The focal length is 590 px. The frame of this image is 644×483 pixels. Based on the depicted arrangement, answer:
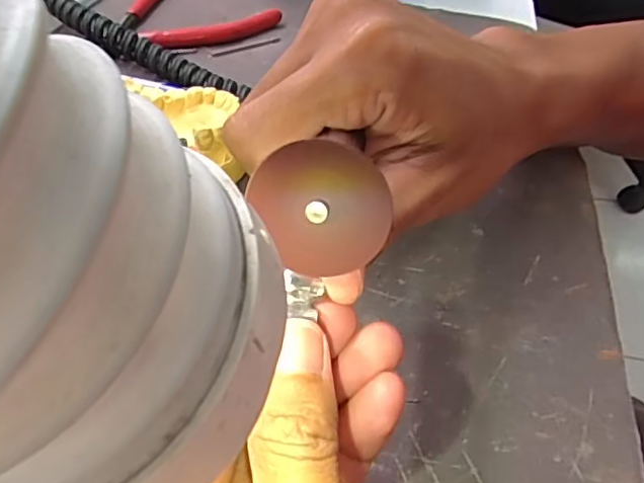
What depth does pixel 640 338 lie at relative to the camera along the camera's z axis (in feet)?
3.65

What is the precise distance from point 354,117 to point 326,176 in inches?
1.79

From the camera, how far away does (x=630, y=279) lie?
3.656 feet

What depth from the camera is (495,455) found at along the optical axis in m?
0.20

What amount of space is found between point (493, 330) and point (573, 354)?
1.09 inches

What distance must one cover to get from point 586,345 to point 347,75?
136mm

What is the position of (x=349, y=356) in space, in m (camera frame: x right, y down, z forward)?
(0.007, 0.028, 0.149)

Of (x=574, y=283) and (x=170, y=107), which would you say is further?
(x=170, y=107)

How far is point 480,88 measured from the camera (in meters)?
0.19

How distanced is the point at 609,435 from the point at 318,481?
0.12 m

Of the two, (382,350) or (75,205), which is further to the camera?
(382,350)

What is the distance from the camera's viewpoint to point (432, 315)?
22.7 centimetres

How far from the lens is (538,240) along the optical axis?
0.25m

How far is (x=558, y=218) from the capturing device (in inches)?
10.40

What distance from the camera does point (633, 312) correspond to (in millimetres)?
1119

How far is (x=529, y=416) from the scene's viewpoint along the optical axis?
0.20 m

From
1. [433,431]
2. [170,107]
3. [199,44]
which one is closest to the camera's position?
[433,431]

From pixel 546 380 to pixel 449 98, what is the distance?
105mm

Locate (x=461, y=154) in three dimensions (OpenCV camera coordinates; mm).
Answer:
(42, -27, 183)

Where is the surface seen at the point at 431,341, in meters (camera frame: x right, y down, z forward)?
(0.039, 0.036, 0.220)

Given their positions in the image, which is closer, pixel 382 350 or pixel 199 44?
pixel 382 350

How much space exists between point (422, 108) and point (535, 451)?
0.12 m

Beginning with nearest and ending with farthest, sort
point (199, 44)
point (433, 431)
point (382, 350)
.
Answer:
point (382, 350) → point (433, 431) → point (199, 44)
